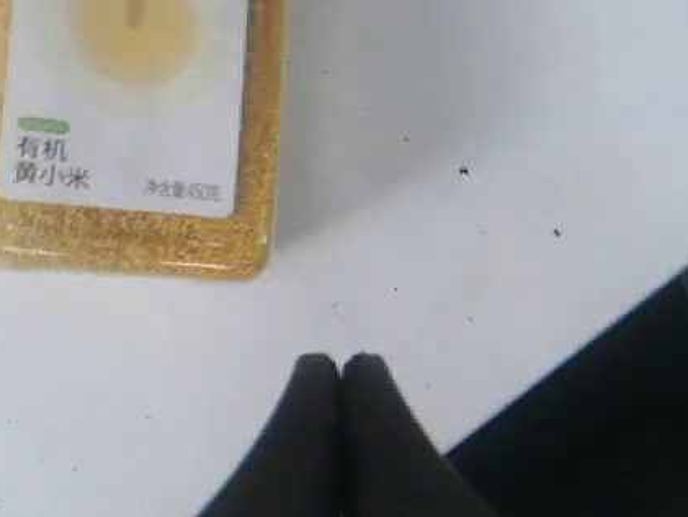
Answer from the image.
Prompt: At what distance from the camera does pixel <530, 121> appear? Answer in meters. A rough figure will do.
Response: It's 0.29 meters away.

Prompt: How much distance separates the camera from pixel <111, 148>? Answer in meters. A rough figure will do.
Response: Estimated at 0.19 meters.

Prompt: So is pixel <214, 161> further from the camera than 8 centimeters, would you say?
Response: yep

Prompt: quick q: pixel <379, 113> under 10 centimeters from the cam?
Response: nope

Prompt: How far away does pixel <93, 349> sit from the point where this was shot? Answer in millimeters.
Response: About 244 millimeters from the camera.

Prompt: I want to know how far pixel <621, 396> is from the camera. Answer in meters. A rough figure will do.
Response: I'd say 0.31 meters.

